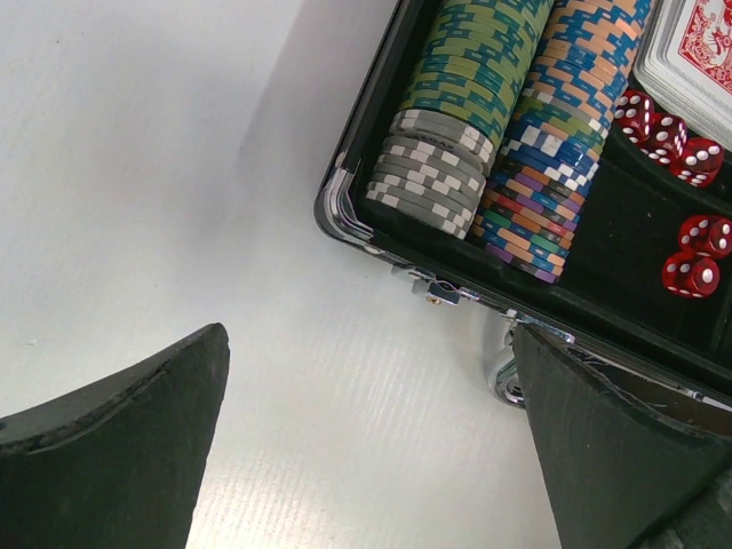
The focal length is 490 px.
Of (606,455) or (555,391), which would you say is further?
(555,391)

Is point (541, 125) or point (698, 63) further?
point (698, 63)

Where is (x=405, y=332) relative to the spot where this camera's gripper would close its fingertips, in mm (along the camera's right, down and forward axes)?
(15, 6, 58)

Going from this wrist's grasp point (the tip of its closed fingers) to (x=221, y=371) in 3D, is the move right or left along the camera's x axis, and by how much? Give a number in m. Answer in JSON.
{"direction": "left", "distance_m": 0.043}

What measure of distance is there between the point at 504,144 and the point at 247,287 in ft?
0.365

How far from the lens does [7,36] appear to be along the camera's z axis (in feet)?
0.531

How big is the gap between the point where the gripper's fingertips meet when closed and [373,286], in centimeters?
5.5

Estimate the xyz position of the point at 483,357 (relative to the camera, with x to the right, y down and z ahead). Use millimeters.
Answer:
(53, 37, 219)

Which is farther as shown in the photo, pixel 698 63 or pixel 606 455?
pixel 698 63

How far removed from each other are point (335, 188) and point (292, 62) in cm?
6.3

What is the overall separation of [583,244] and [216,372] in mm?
172

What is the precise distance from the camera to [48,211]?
0.547 feet

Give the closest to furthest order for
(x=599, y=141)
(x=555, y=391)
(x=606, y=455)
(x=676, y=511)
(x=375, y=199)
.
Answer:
1. (x=676, y=511)
2. (x=606, y=455)
3. (x=555, y=391)
4. (x=375, y=199)
5. (x=599, y=141)

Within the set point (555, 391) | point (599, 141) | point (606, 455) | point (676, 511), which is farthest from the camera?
point (599, 141)

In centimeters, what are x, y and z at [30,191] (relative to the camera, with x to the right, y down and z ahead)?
(-11.2, -2.8, 16.5)

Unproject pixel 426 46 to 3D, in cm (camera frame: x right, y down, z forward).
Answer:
(2.1, -8.1, 17.5)

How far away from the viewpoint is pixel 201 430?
0.127m

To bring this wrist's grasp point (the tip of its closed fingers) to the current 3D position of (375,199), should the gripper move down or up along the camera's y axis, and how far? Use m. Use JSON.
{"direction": "up", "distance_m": 0.043}

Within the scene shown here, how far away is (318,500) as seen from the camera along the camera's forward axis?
0.198 metres

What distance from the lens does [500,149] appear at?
0.185 meters

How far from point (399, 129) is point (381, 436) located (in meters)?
0.123

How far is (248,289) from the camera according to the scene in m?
0.187

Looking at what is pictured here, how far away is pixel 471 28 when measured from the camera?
165 mm

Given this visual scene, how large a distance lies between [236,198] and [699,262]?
211 millimetres

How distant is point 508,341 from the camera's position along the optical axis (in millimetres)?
196

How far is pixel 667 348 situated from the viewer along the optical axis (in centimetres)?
20.0

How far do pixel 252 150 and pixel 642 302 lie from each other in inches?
7.66
